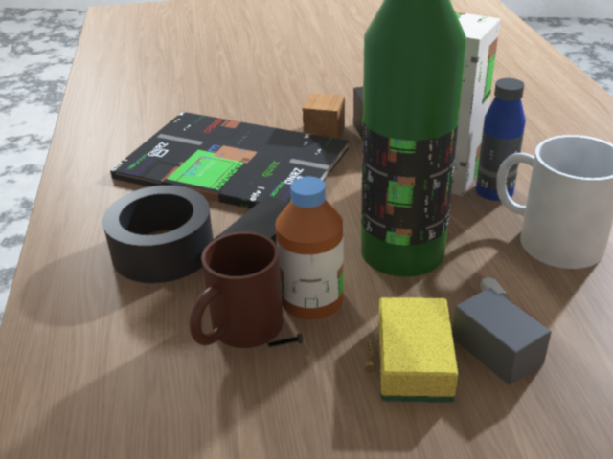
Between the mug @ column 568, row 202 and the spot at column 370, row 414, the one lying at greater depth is the mug @ column 568, row 202.
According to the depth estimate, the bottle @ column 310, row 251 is 62.0 cm from the camera.
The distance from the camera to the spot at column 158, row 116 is 102.1 cm.
